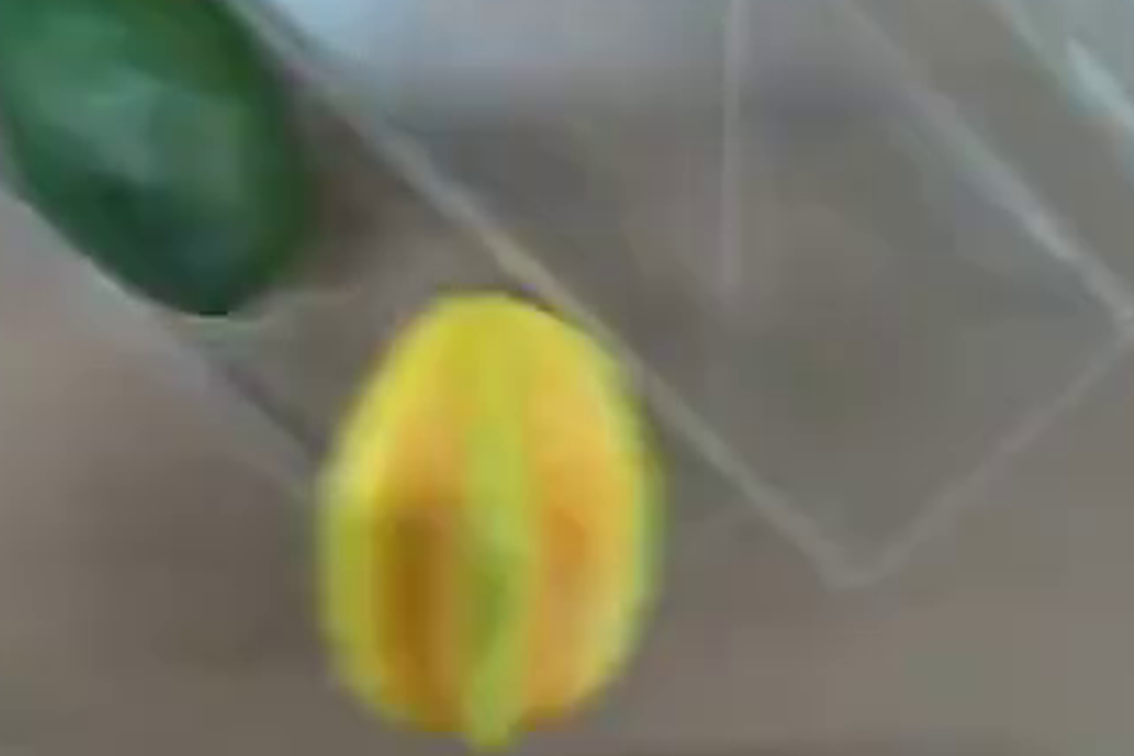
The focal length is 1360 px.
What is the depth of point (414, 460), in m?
0.285
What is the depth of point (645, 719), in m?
0.400
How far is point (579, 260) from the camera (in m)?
0.358
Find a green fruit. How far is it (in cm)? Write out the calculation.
Position in the image: (141, 124)
Opposite edges: (26, 197), (219, 4)
Apparent span = sqrt((219 - 26)**2 + (197 - 4)**2) = 273 px
Physical span ~ 5.5 cm
Depth = focal length * physical span / apparent span = 1360 * 5.5 / 273 = 27.4 cm
